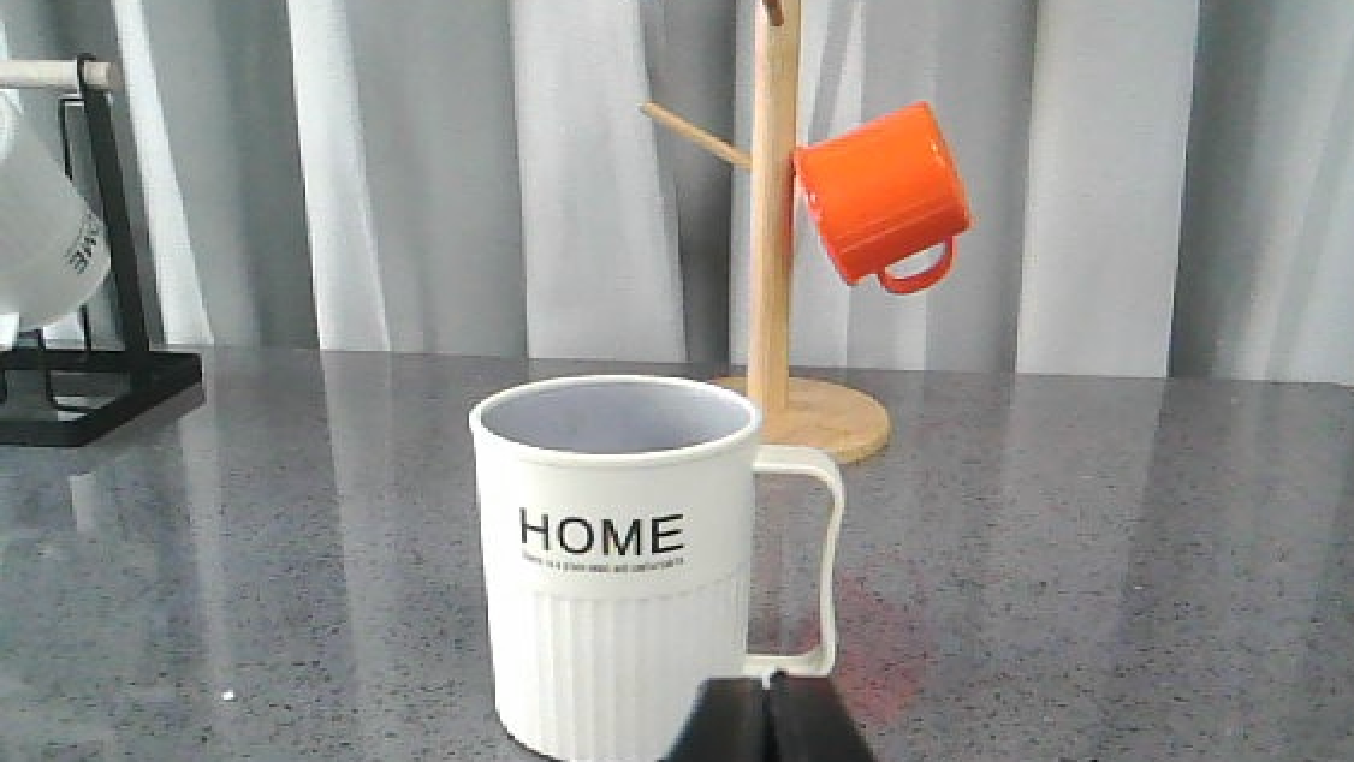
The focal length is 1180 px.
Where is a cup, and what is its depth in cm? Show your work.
Pixel: (883, 191)
Endpoints: (821, 233), (960, 180)
Apparent span = √((960 - 821)² + (233 - 180)²) = 149 px
Physical span ≈ 6.9 cm
Depth = focal length · physical span / apparent span = 1180 · 6.9 / 149 = 54.6 cm
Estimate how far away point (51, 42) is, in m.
0.725
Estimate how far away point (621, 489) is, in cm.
30.2
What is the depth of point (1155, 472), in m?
0.580
